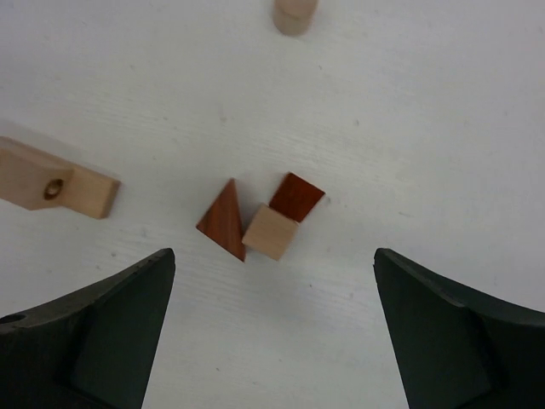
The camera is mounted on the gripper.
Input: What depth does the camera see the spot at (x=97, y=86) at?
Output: 23.9 cm
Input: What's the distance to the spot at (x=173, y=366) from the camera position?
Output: 26.3 cm
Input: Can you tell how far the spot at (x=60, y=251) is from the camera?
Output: 24.9 cm
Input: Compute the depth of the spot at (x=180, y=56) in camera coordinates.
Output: 24.1 cm
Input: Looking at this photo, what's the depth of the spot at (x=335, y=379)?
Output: 27.1 cm
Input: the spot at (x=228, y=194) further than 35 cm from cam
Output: No
